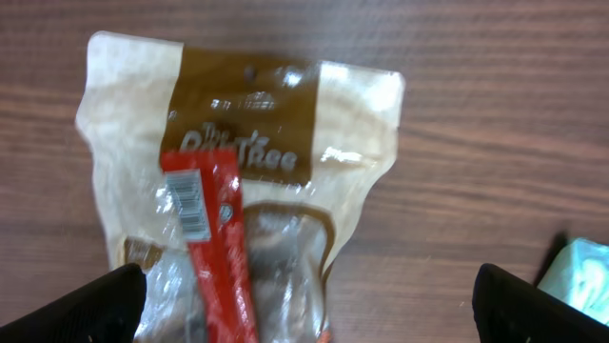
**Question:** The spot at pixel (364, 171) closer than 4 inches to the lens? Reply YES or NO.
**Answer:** NO

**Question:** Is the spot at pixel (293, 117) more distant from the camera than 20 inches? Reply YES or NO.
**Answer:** NO

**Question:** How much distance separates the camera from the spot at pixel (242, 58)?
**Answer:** 6.1 inches

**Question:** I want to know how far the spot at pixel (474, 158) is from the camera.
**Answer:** 7.1 inches

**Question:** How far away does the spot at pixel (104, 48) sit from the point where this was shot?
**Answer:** 5.9 inches

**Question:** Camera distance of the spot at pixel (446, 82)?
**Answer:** 6.6 inches

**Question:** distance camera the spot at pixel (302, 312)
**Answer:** 6.7 inches

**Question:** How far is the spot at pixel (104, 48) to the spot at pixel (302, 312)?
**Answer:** 6.7 inches

